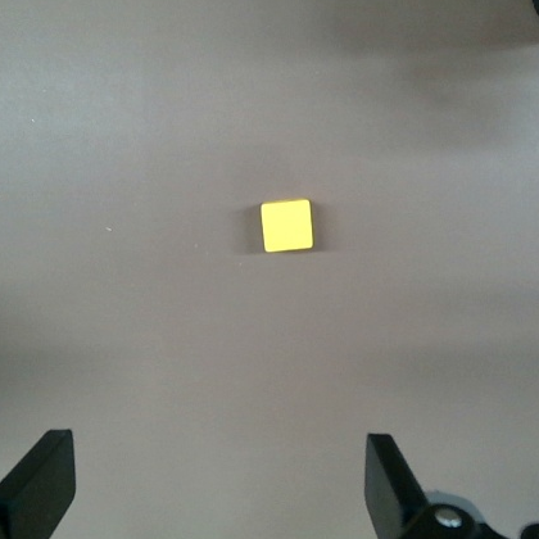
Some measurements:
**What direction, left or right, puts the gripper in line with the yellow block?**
Right

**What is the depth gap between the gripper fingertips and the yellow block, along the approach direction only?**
354 millimeters

